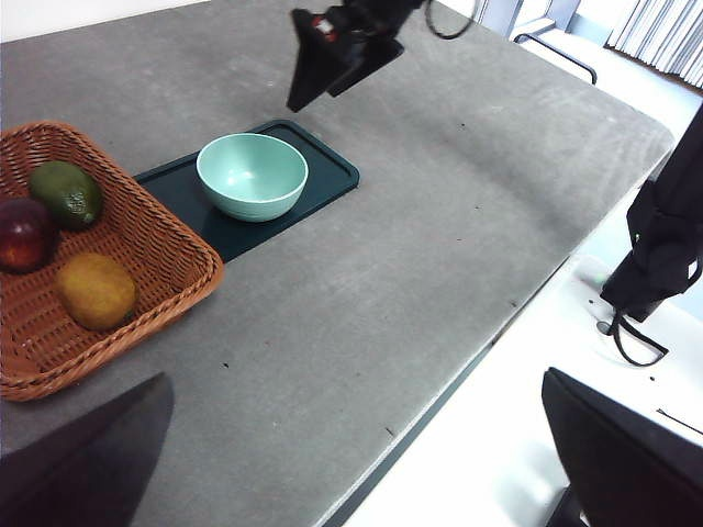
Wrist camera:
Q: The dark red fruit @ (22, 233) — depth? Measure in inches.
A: approx. 17.2 inches
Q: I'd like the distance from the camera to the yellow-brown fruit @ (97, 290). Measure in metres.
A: approx. 0.420 metres
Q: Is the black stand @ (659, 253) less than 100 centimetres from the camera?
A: yes
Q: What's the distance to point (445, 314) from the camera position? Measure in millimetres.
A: approx. 541 millimetres
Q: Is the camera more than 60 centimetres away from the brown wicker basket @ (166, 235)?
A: no
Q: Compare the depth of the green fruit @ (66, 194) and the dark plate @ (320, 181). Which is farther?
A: the dark plate
